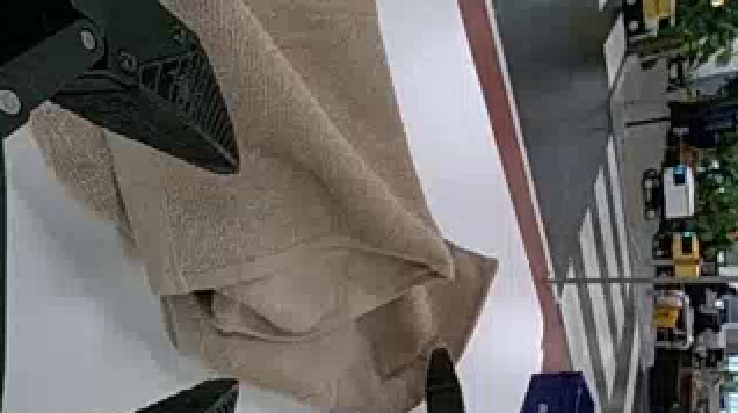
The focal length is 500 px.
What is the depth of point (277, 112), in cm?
23.1
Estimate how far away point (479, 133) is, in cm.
62.0
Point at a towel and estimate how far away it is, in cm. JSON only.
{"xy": [316, 284], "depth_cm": 30.1}
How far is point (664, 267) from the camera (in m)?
8.61
